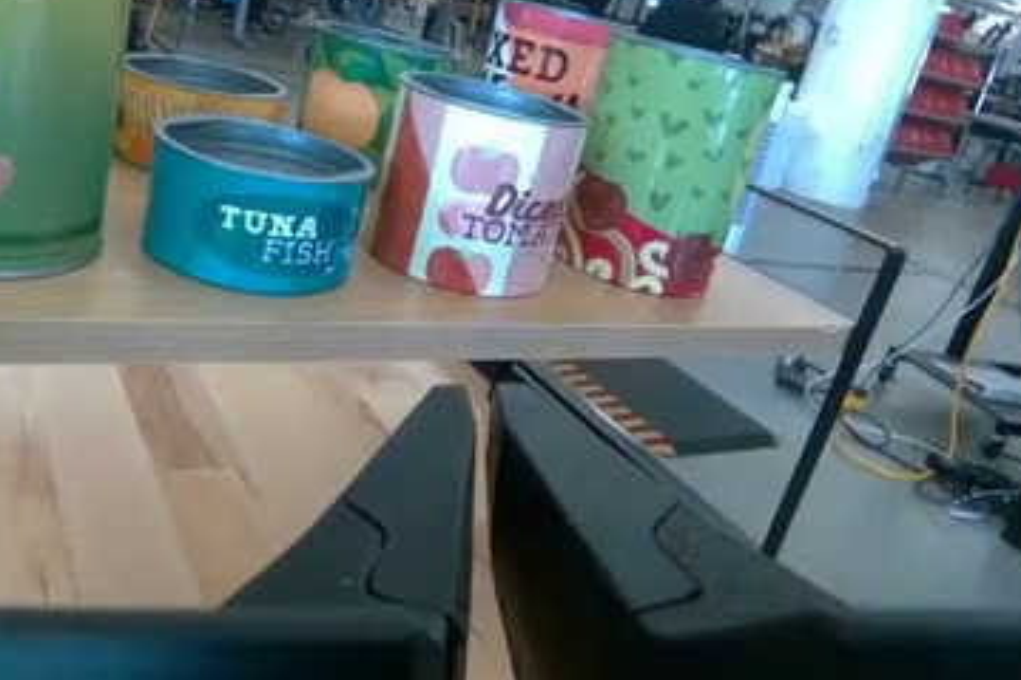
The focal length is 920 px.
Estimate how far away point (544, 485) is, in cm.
7.7
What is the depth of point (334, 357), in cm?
26.7
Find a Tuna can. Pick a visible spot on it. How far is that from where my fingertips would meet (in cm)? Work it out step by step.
Where the fingertips would meet: at (477, 429), depth: about 10.9 cm
Tuna can: at (254, 203), depth: about 26.2 cm
Ahead = object depth - fingertip depth = 26.2 - 10.9 = 15.3 cm
Right of the fingertips: about -4.9 cm
Down from the fingertips: about -3.9 cm
Distance = sqrt(ahead^2 + right^2 + down^2) = sqrt(15.3^2 + (-4.9)^2 + (-3.9)^2) = 16.5 cm
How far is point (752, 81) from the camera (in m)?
0.331
